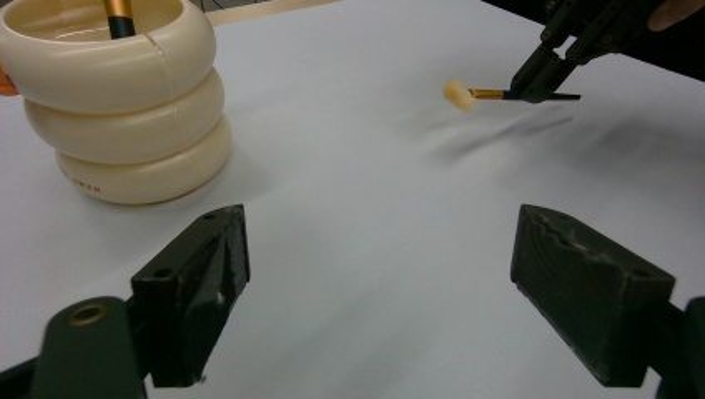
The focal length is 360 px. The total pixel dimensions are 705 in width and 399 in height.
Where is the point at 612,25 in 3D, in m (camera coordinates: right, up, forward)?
(0.176, 0.118, 0.242)

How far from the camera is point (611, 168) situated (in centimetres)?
30.5

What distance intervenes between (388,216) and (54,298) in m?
0.184

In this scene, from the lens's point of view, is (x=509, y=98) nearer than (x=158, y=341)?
No

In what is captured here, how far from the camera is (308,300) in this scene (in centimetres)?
19.0

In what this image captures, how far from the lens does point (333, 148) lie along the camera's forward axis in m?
0.281

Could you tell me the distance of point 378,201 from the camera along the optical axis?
24.7cm

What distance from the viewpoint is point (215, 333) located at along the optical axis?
7.9 cm

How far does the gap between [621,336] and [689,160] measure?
14.47 inches

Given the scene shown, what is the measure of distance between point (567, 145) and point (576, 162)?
0.90 inches

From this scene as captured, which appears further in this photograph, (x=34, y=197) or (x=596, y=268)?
(x=34, y=197)

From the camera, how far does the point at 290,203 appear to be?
23.7 centimetres

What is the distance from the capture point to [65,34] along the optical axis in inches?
8.22

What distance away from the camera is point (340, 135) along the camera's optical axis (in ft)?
0.964

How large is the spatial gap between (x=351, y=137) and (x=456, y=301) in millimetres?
155

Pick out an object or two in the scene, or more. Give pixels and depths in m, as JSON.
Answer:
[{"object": "holder", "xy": [117, 108], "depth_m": 0.171}]

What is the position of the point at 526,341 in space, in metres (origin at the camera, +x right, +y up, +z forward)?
(0.092, -0.075, 0.189)

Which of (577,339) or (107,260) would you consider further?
(107,260)
